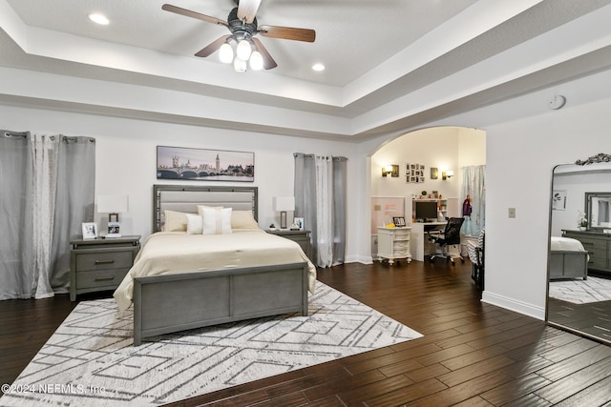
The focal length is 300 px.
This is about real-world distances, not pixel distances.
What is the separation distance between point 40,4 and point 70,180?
7.20 ft

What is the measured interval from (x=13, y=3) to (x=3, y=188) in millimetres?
2284

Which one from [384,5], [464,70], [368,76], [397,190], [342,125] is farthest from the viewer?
[397,190]

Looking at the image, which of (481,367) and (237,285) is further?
(237,285)

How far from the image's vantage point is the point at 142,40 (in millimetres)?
3479

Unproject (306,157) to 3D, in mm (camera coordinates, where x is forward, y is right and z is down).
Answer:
(5727, 27, -875)

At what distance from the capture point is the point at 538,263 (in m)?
3.33

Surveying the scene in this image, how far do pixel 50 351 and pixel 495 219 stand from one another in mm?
4826

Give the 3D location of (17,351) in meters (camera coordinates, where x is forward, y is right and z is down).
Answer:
(2.52, -2.41, 1.24)

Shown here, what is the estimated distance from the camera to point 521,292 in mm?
3480

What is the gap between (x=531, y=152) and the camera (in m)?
3.38

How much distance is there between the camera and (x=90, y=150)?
14.1 ft

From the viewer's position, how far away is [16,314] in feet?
10.9

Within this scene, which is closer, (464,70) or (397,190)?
(464,70)

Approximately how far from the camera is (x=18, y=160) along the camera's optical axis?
3926 mm

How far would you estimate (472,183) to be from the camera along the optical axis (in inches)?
289

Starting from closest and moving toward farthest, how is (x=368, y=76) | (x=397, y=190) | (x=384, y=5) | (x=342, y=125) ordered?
1. (x=384, y=5)
2. (x=368, y=76)
3. (x=342, y=125)
4. (x=397, y=190)

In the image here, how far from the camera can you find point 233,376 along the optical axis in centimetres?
218

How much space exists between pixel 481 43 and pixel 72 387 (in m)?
4.36

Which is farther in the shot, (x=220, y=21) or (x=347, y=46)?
(x=347, y=46)

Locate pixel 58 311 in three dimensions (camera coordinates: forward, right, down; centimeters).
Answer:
(345, -283, 124)

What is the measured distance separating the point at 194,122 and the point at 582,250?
516 centimetres

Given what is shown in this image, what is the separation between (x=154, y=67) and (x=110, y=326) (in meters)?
3.03
